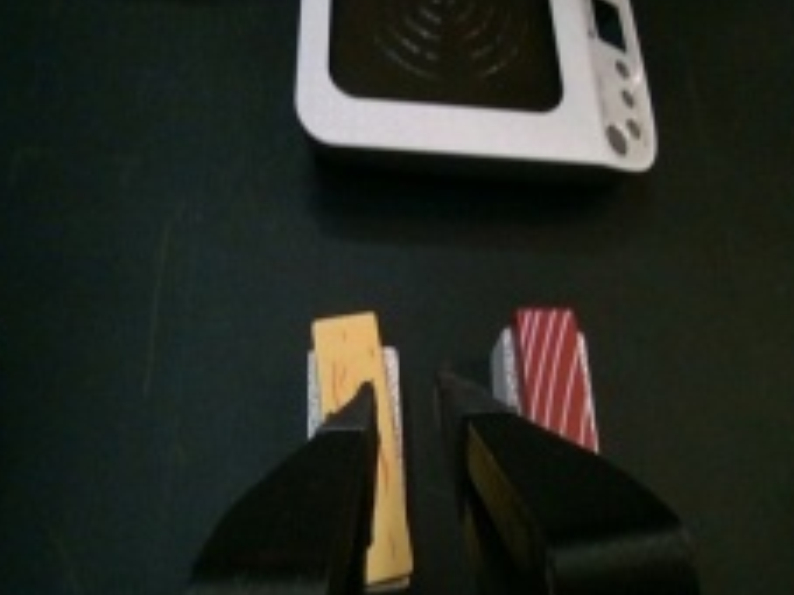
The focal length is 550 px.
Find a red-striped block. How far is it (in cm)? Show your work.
Pixel: (554, 379)
Edges: (491, 379), (589, 379)
Apparent span = 589 - 491 = 98 px
Real span ~ 4.0 cm
Distance from the camera = focal length * real span / apparent span = 550 * 4.0 / 98 = 22.4 cm
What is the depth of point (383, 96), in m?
0.251
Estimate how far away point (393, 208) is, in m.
0.263
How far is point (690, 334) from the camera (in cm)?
25.8
